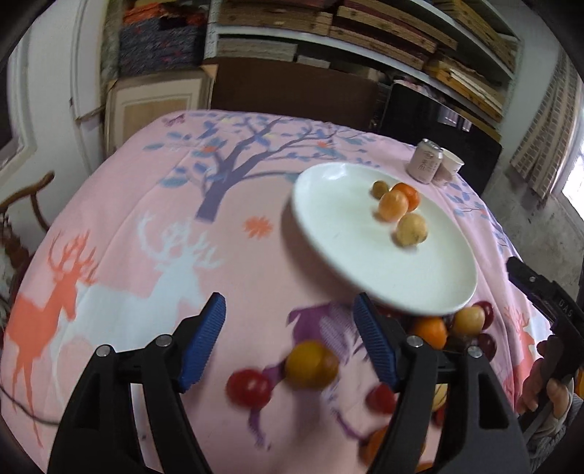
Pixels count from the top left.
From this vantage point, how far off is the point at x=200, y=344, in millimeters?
78 millimeters

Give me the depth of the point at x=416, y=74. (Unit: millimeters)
823 millimeters

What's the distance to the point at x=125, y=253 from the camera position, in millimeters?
179 millimeters

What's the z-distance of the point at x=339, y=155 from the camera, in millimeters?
413 millimeters

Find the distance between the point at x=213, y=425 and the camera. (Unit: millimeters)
109 millimeters

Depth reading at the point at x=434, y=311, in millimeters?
153 millimeters

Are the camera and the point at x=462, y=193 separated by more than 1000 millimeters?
no

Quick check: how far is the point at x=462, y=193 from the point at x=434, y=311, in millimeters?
459 millimeters

